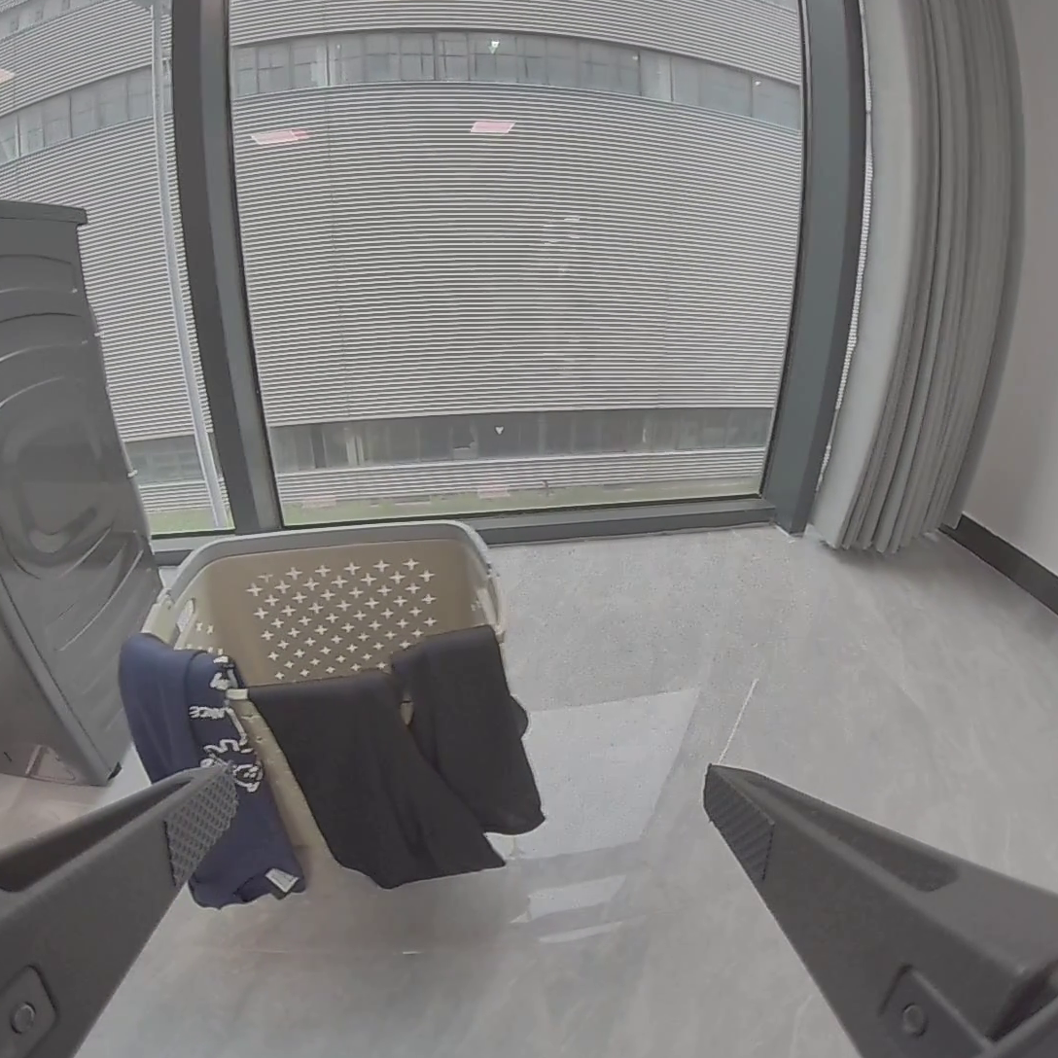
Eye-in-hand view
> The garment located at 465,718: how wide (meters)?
0.104 m
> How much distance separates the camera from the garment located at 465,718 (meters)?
0.446 m
